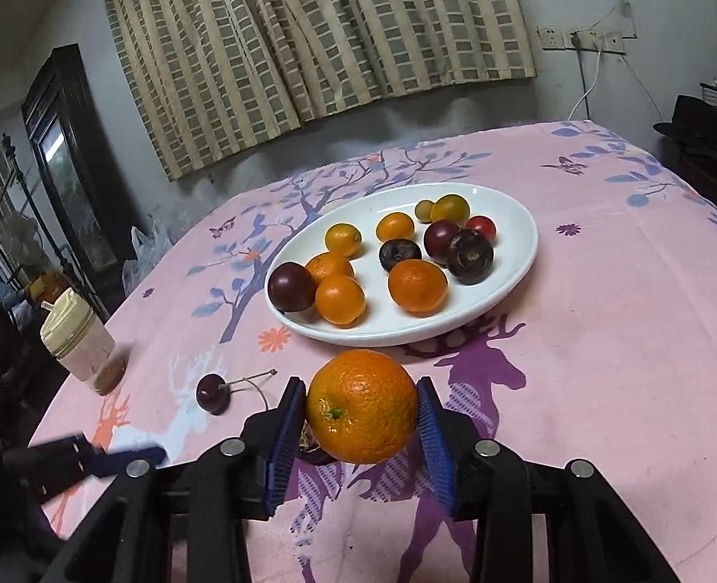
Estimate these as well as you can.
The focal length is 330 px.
> What's the range from the camera to the spot at x=546, y=202?
(A) 0.196 metres (B) 0.316 metres
(B) 0.316 metres
> What's the range from the camera to the spot at x=215, y=261?
(A) 1.062 metres (B) 0.706 metres (C) 0.470 metres
(C) 0.470 metres
> What's the range from the camera to the spot at x=280, y=246?
(A) 3.791 metres (B) 0.426 metres (C) 1.830 metres (D) 0.883 metres
(B) 0.426 metres
> What's the range from the camera to the spot at x=295, y=372?
(A) 0.095 metres (B) 0.151 metres (C) 0.379 metres (D) 0.239 metres
(D) 0.239 metres
> What's the range from the camera to the spot at x=289, y=491?
(A) 0.165 metres (B) 0.078 metres (C) 0.037 metres
(A) 0.165 metres
> What's the range from the camera to the spot at x=516, y=83?
(A) 0.801 metres (B) 1.236 metres
(A) 0.801 metres
> What's the as-the-crow-flies distance from the spot at x=203, y=113 to the spot at x=546, y=202?
(A) 1.190 metres (B) 2.090 metres (C) 3.670 metres (D) 6.447 metres
(A) 1.190 metres
